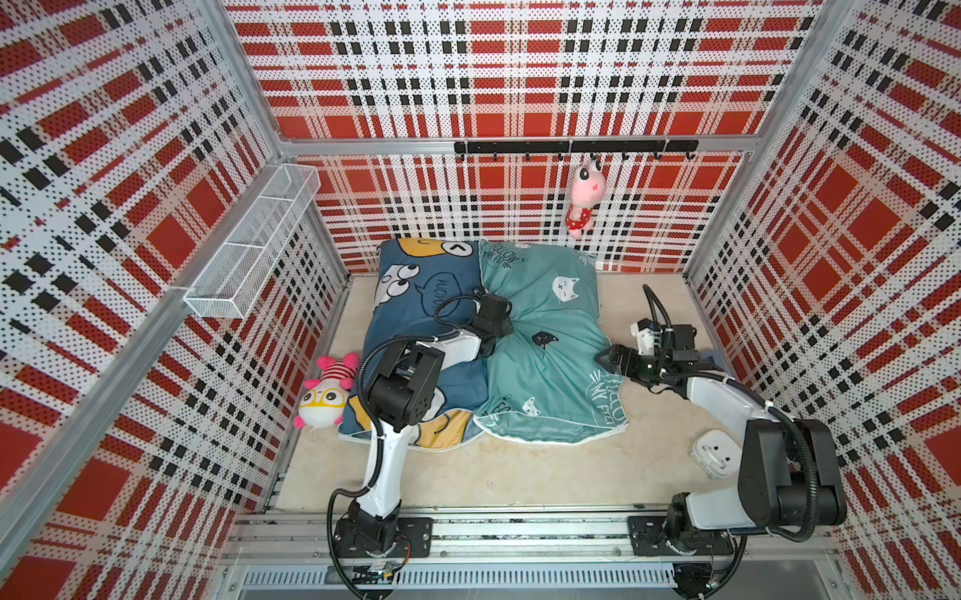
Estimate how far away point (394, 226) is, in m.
1.142
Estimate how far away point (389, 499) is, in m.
0.644
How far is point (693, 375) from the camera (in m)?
0.636
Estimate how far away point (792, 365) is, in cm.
84.3
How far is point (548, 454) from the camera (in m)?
0.864
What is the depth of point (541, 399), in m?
0.904
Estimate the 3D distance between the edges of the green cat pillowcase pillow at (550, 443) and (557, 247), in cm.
62.1
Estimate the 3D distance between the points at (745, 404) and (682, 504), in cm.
26.1
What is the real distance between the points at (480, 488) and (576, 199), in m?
0.737
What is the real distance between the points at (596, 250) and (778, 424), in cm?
84.1
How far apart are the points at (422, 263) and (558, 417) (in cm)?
56.8
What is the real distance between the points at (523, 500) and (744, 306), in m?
0.782
